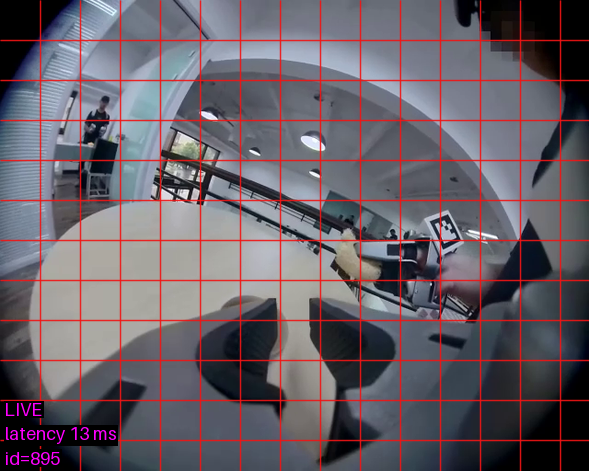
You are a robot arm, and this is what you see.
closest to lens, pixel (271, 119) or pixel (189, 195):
pixel (271, 119)
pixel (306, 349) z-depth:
0.22 metres
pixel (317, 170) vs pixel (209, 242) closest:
pixel (209, 242)
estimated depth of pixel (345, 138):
3.71 metres
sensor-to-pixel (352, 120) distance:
2.79 metres
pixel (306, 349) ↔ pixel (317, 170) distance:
5.45 metres
